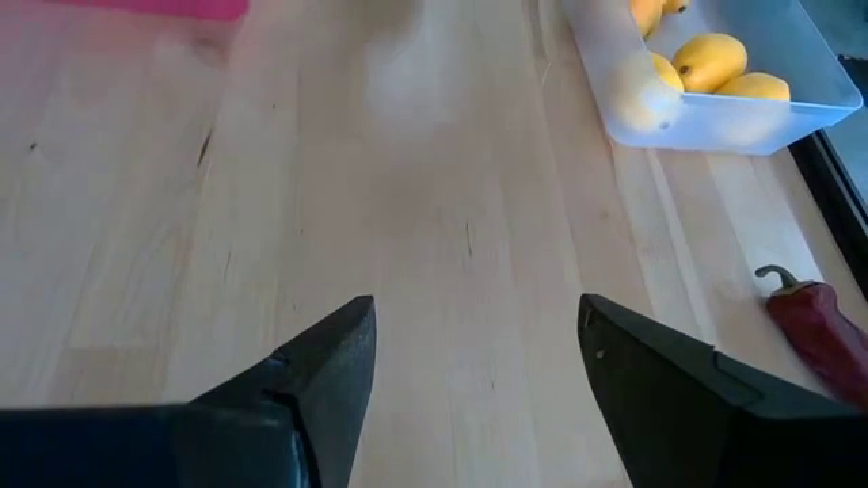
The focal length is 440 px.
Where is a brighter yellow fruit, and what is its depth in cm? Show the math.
Location: (709, 61)
Endpoints: (694, 37), (724, 82)
Apparent span = √((724 - 694)² + (82 - 37)²) = 54 px
Physical span ≈ 4.6 cm
Distance = focal length × physical span / apparent span = 440 × 4.6 / 54 = 37.5 cm
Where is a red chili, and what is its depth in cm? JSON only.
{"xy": [827, 340], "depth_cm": 27.7}
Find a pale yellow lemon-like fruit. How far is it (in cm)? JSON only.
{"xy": [665, 67], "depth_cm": 32.5}
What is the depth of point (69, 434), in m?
0.037
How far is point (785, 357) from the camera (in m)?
0.295
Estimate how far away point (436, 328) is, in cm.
25.1
